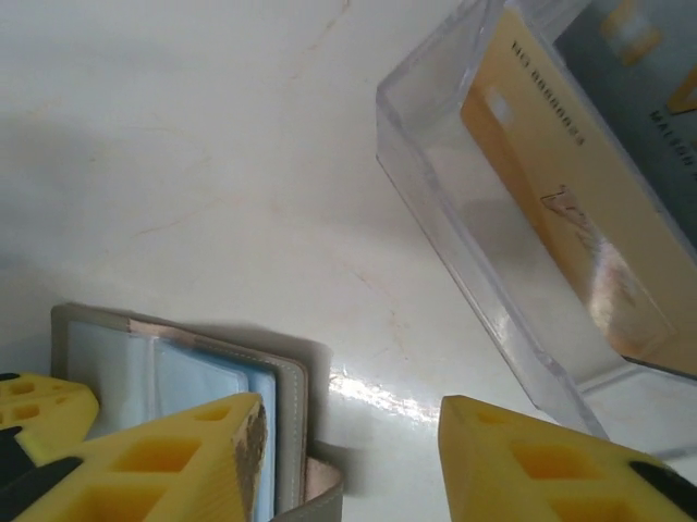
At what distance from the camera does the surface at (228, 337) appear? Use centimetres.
Around 19.0 centimetres.
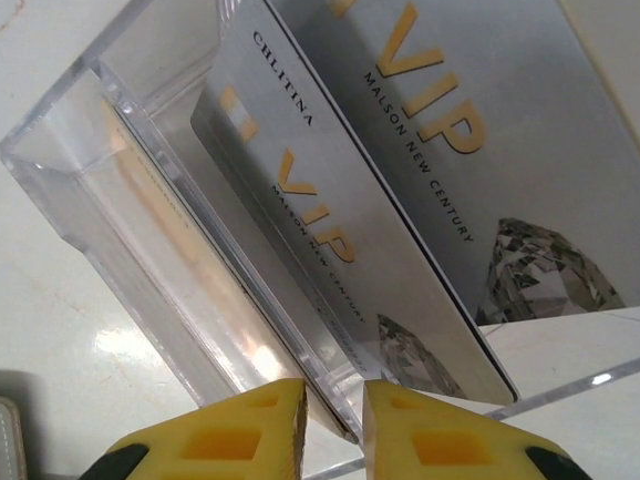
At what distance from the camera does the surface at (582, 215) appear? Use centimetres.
Around 7.9 centimetres.
